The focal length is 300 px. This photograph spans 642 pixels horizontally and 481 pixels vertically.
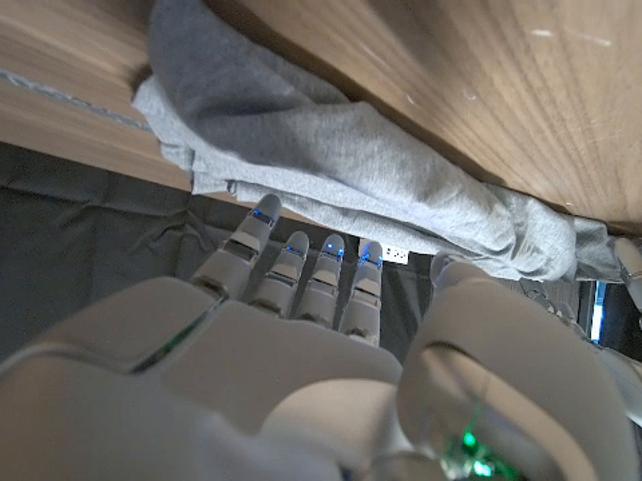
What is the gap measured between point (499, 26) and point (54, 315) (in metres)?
0.53

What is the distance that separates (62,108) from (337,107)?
22.0 cm

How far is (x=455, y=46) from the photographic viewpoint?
3.74 inches

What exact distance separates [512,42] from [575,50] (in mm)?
19

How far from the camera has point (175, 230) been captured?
0.49 m

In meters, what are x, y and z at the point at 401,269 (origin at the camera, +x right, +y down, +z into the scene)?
(0.256, 0.084, 0.911)

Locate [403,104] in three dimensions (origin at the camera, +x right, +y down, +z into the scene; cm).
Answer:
(3.8, -5.7, 13.5)

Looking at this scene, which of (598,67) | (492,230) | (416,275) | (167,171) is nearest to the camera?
(598,67)

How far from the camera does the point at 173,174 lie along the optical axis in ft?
1.28

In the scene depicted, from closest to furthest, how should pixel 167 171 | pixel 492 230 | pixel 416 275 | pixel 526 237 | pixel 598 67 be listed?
pixel 598 67, pixel 492 230, pixel 526 237, pixel 167 171, pixel 416 275

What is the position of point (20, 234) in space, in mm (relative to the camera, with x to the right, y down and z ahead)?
(-364, -6, 384)

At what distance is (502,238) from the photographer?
21.1cm

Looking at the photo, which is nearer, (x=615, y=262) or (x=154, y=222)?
(x=615, y=262)

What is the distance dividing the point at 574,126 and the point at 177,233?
506 millimetres

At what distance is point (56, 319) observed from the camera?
40.5 centimetres

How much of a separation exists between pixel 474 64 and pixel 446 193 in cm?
6.7

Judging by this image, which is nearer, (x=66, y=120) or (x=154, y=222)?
(x=66, y=120)

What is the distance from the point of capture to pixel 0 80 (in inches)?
7.70

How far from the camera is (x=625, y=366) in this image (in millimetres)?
254

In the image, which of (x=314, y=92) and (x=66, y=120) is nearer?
(x=314, y=92)

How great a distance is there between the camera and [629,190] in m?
0.18

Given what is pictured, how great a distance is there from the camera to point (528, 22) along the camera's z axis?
0.08 metres

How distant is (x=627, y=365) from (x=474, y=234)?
21.7cm
